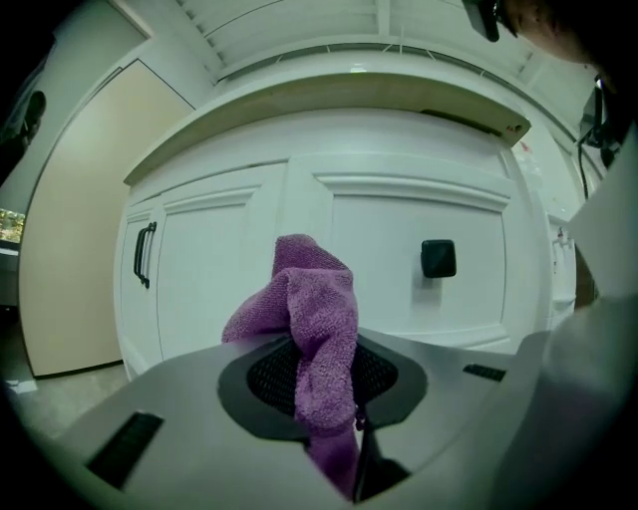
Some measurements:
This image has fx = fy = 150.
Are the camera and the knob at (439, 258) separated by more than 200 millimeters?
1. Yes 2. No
2. No
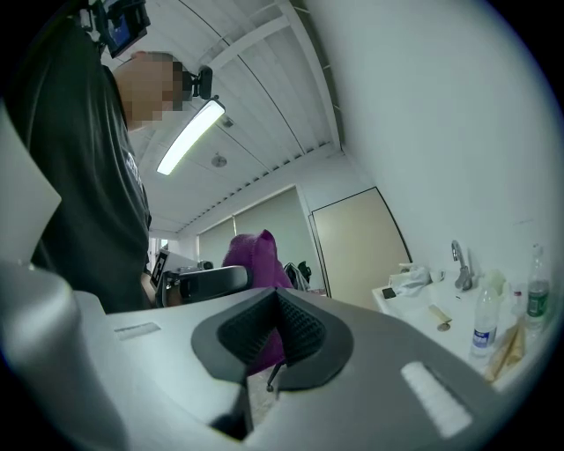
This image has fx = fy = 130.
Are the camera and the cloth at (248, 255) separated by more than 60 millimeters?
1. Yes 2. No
1. Yes
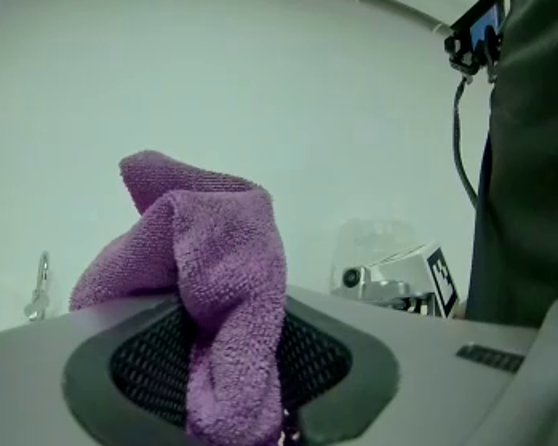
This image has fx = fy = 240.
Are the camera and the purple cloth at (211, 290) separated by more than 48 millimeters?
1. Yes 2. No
1. Yes
